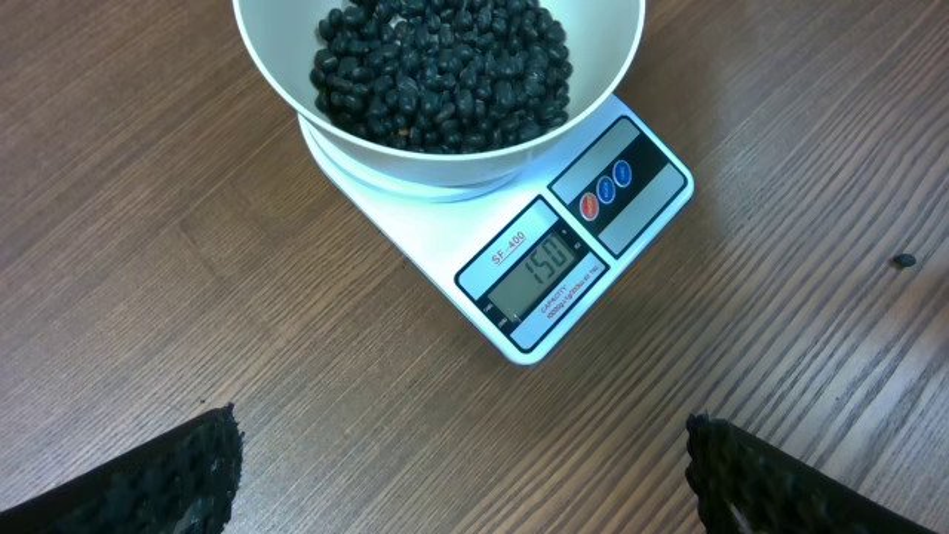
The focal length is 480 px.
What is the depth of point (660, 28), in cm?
32.1
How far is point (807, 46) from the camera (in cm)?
32.8
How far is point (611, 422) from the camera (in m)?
0.26
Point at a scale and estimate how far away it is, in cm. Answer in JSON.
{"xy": [522, 242], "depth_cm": 25.6}
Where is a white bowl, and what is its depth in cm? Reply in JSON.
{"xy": [601, 22], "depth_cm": 22.6}
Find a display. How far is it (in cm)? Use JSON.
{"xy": [549, 261], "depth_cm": 25.7}
